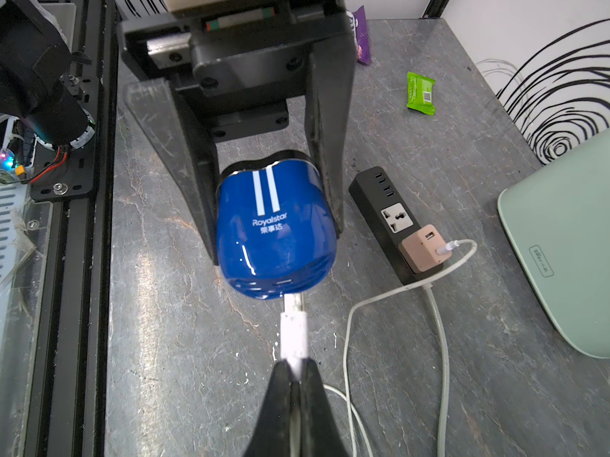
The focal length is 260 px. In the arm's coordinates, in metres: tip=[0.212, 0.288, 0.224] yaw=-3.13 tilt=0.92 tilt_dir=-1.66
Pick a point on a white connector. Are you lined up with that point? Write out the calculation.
White connector: pixel (294, 337)
Where the gripper would land if lowered vertically: (271, 363)
Gap right in the image ≈ -0.001 m
Gap up in the image ≈ 0.011 m
Image right, in the arm's axes = (cos(yaw), sin(yaw)) = (cos(-3.13), sin(-3.13)) = (-1.000, -0.012)
Image up, in the arm's axes = (-sin(yaw), cos(yaw)) = (0.012, -1.000)
Move = gap right × image right + gap up × image up = -0.001 × (-1.000, -0.012) + 0.011 × (0.012, -1.000) = (0.001, -0.011) m
New position = tip + move = (0.212, 0.288) + (0.001, -0.011) = (0.213, 0.277) m
Length of the move = √(0.001² + (-0.011)²) = 0.011 m
Lined up (within 0.02 m)? 0.011 < 0.02, so yes
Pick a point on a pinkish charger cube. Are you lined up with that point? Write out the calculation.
Pinkish charger cube: pixel (424, 248)
Where the gripper would land if lowered vertically: (271, 363)
Gap right in the image ≈ 0.161 m
Gap up in the image ≈ 0.108 m
Image right, in the arm's axes = (cos(yaw), sin(yaw)) = (cos(-3.13), sin(-3.13)) = (-1.000, -0.012)
Image up, in the arm's axes = (-sin(yaw), cos(yaw)) = (0.012, -1.000)
Move = gap right × image right + gap up × image up = 0.161 × (-1.000, -0.012) + 0.108 × (0.012, -1.000) = (-0.160, -0.110) m
New position = tip + move = (0.212, 0.288) + (-0.160, -0.110) = (0.052, 0.178) m
Length of the move = √((-0.160)² + (-0.110)²) = 0.194 m
Lined up (within 0.02 m)? 0.194 ≥ 0.02, so no
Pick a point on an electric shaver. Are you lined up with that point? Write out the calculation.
Electric shaver: pixel (272, 205)
Where the gripper would land if lowered vertically: (271, 363)
Gap right in the image ≈ -0.011 m
Gap up in the image ≈ 0.058 m
Image right, in the arm's axes = (cos(yaw), sin(yaw)) = (cos(-3.13), sin(-3.13)) = (-1.000, -0.012)
Image up, in the arm's axes = (-sin(yaw), cos(yaw)) = (0.012, -1.000)
Move = gap right × image right + gap up × image up = -0.011 × (-1.000, -0.012) + 0.058 × (0.012, -1.000) = (0.012, -0.058) m
New position = tip + move = (0.212, 0.288) + (0.012, -0.058) = (0.224, 0.230) m
Length of the move = √(0.012² + (-0.058)²) = 0.059 m
Lined up (within 0.02 m)? 0.059 ≥ 0.02, so no
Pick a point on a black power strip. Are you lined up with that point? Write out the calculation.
Black power strip: pixel (383, 205)
Where the gripper would land if lowered vertically: (271, 363)
Gap right in the image ≈ 0.143 m
Gap up in the image ≈ 0.181 m
Image right, in the arm's axes = (cos(yaw), sin(yaw)) = (cos(-3.13), sin(-3.13)) = (-1.000, -0.012)
Image up, in the arm's axes = (-sin(yaw), cos(yaw)) = (0.012, -1.000)
Move = gap right × image right + gap up × image up = 0.143 × (-1.000, -0.012) + 0.181 × (0.012, -1.000) = (-0.141, -0.183) m
New position = tip + move = (0.212, 0.288) + (-0.141, -0.183) = (0.071, 0.105) m
Length of the move = √((-0.141)² + (-0.183)²) = 0.231 m
Lined up (within 0.02 m)? 0.231 ≥ 0.02, so no
